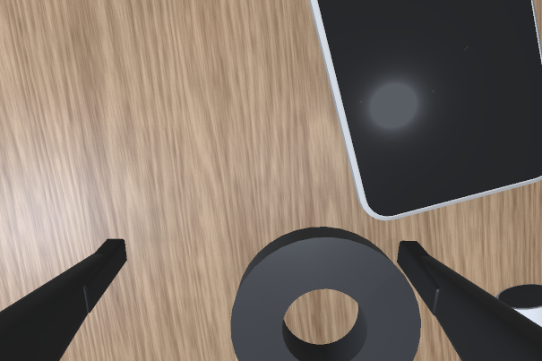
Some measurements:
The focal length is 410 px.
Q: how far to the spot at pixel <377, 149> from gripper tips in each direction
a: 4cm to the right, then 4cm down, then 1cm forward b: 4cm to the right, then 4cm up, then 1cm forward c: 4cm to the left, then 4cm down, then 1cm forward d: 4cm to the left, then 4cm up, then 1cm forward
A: b
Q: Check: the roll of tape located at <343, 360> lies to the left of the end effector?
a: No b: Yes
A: a
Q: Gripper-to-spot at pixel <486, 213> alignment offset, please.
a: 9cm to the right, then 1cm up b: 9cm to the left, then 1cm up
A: a
